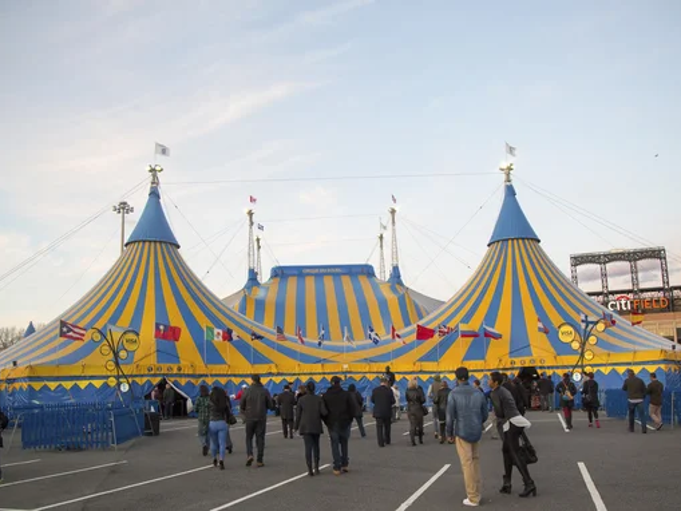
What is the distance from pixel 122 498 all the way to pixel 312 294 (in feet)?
89.6

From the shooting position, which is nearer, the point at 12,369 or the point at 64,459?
the point at 64,459

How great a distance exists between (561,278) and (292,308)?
12914 mm

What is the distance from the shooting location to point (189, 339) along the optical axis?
1025 inches

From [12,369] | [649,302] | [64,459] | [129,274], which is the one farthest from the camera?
[649,302]

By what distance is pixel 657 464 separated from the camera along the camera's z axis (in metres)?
9.32

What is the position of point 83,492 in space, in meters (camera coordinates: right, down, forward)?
(-3.05, 2.82, 8.42)

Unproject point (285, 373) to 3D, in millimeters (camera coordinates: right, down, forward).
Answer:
(-2030, 4394, 26134)

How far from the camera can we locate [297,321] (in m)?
33.8

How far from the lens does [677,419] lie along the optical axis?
53.3 feet

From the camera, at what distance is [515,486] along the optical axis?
8.07m

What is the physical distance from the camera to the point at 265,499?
299 inches

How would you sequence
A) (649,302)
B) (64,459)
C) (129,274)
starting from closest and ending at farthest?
(64,459) < (129,274) < (649,302)

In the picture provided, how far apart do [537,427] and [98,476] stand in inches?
414

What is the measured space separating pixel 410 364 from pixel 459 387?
1892cm

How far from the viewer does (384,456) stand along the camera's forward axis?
1155 cm

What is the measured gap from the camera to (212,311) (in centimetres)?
2750

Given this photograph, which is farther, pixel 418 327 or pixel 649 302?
pixel 649 302

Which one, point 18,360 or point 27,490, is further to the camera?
point 18,360

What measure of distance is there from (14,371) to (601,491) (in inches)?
812

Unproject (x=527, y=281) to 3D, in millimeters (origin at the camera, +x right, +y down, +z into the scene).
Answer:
(7475, 1045, 27947)

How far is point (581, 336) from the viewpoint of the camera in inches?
970

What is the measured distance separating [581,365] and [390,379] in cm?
1128
